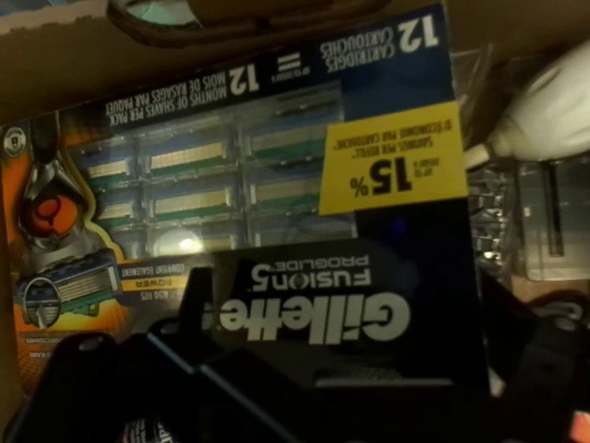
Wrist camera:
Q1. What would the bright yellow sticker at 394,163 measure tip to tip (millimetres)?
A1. It's about 42 millimetres long.

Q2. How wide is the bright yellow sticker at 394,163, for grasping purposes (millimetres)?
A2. Best guess: 29 millimetres.

